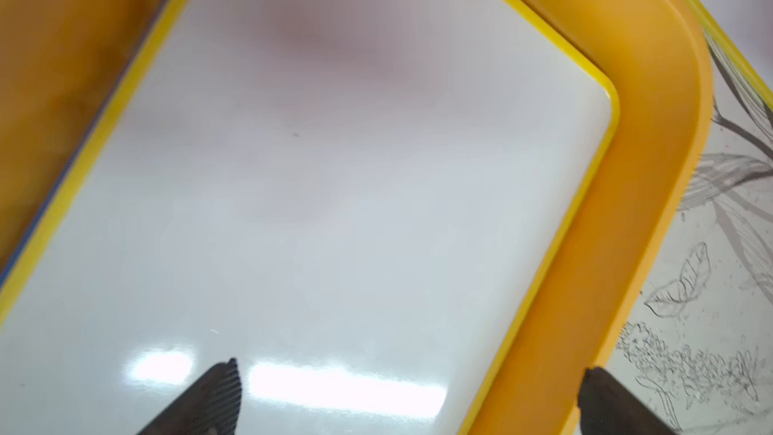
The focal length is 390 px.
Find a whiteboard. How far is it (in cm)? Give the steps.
Location: (355, 138)
Opposite edges: (80, 154), (482, 381)
Size in pixels = sqrt((482 - 80)^2 + (381 - 154)^2) = 462 px
True size ≈ 23.4 cm
Depth = focal length * true size / size in pixels = 390 * 23.4 / 462 = 19.8 cm
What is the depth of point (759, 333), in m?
0.32
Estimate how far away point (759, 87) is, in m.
0.29
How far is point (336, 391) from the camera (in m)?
0.20
